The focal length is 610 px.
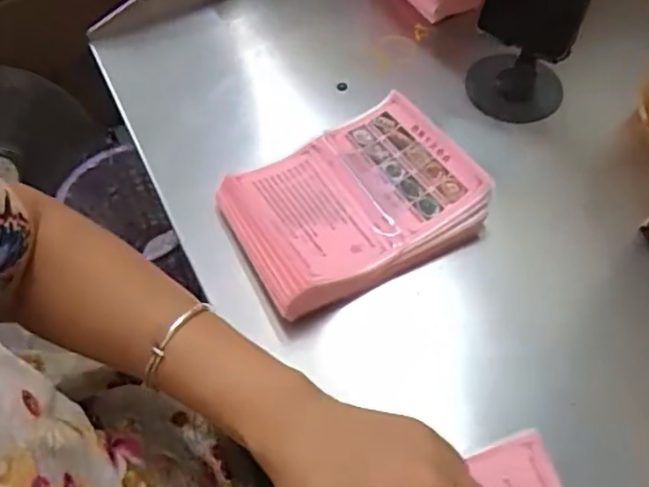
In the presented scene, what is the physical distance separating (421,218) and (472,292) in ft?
0.234

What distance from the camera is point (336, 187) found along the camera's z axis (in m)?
0.471

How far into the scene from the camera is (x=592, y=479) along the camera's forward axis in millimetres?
476

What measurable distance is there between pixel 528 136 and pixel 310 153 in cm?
19.1

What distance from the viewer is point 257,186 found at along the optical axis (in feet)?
1.520

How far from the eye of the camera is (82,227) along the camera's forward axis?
1.277 feet

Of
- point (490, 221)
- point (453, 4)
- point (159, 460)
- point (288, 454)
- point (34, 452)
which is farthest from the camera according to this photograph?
point (453, 4)

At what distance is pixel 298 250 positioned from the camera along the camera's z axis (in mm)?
430

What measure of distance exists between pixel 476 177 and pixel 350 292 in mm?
127

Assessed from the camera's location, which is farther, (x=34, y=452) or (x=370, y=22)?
(x=370, y=22)

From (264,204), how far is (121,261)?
117mm

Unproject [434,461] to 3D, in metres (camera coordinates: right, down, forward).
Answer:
(0.057, 0.113, 0.320)

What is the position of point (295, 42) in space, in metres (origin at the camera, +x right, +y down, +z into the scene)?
(-0.029, -0.199, 0.609)

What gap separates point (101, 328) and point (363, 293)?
6.97 inches

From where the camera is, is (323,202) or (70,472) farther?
(323,202)

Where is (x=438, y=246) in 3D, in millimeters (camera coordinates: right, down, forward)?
(83, 2, 451)

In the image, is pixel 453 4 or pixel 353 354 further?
pixel 453 4

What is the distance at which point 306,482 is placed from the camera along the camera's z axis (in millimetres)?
318

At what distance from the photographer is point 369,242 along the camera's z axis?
443 millimetres

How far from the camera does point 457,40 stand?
594 millimetres

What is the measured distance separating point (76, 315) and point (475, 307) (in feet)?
0.939

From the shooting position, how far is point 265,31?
0.605 meters

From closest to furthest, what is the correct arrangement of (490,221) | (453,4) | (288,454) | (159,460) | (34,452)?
1. (34,452)
2. (288,454)
3. (159,460)
4. (490,221)
5. (453,4)
